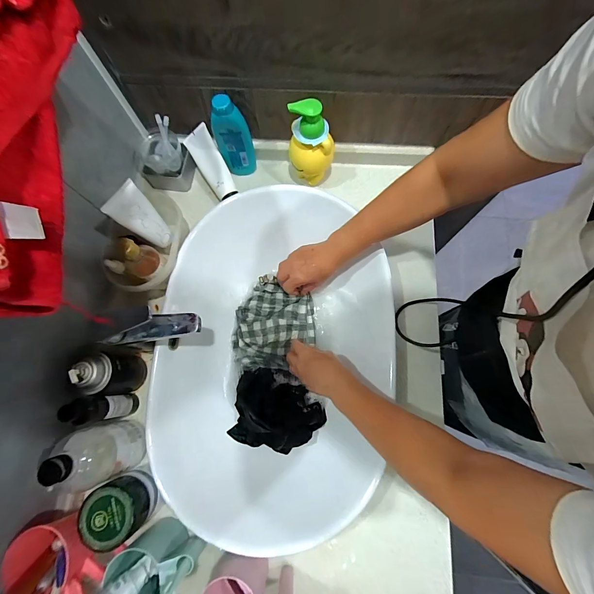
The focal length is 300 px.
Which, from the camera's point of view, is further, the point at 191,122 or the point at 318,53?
the point at 191,122

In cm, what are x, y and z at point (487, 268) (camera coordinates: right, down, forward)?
(80.9, -12.2, 125.7)

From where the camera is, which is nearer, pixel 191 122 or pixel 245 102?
pixel 245 102

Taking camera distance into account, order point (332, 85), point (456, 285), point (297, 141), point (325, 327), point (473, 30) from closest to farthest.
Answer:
point (473, 30) → point (332, 85) → point (297, 141) → point (325, 327) → point (456, 285)

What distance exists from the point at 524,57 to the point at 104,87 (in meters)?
0.650

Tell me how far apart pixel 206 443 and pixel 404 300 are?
434mm

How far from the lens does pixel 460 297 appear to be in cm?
127.3

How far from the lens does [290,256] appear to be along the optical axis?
57.1cm

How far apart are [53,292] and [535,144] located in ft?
1.429

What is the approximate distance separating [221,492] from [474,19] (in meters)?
0.752

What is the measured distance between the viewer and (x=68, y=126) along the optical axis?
51.2 cm

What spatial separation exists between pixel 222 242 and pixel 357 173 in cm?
31.8

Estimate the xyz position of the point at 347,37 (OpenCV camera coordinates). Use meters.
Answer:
(0.069, -0.358, 0.408)

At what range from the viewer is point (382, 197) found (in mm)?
434

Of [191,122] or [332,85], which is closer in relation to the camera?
[332,85]

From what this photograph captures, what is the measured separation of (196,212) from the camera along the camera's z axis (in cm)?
63.7

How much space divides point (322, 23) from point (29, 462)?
72.4 centimetres

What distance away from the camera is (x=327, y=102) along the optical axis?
51.1cm

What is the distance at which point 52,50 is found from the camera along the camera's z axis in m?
0.262

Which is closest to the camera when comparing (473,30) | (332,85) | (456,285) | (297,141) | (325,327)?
(473,30)

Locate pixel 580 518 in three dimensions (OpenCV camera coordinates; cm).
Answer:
(17.2, 13.4, 18.0)

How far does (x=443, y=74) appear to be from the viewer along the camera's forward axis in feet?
1.471

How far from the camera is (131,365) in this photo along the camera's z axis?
51.7 centimetres
